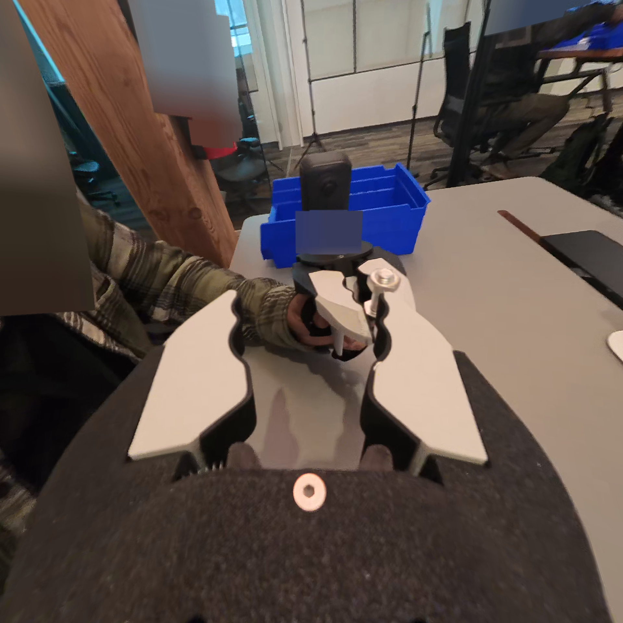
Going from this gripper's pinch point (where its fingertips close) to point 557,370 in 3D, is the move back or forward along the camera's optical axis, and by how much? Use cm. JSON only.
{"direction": "forward", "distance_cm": 15.7}

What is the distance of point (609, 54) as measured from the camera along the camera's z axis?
1.434 m

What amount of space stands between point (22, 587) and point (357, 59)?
543.1 cm

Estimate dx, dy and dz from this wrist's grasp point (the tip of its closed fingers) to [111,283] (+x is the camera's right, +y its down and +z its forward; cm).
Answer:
(-24.6, -2.5, 17.8)

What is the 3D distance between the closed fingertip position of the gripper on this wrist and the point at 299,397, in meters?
0.208

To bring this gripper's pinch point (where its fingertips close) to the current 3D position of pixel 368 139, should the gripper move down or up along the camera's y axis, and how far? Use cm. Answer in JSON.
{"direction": "up", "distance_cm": 264.1}

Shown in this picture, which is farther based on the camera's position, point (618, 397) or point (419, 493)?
point (618, 397)

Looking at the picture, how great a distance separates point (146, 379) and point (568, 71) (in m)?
5.550

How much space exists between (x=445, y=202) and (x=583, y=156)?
2.248 metres

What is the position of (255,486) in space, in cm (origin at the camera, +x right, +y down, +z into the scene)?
(-1.1, 3.3, 5.0)

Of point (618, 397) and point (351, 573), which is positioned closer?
point (351, 573)

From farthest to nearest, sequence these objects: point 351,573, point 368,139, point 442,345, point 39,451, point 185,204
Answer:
1. point 368,139
2. point 185,204
3. point 39,451
4. point 442,345
5. point 351,573

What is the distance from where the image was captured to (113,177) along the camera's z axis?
3.513m

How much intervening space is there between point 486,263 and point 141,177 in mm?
792

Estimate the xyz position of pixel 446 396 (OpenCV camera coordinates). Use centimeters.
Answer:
(3.8, 2.4, 7.3)

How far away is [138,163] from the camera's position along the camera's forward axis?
0.632 m

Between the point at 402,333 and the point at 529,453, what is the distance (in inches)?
1.86

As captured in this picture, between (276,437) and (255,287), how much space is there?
182 millimetres

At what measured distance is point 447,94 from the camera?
207.9 centimetres

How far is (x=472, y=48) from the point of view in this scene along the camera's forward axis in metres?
3.590

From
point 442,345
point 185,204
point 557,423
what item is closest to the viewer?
point 442,345

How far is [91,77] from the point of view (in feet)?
1.717

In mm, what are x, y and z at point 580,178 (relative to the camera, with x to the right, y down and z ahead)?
(2051, -1014, 1994)

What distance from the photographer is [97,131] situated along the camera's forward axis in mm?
587

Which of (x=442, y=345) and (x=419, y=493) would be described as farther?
(x=442, y=345)

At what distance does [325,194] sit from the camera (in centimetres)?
23.6

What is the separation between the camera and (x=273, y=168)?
3.538m
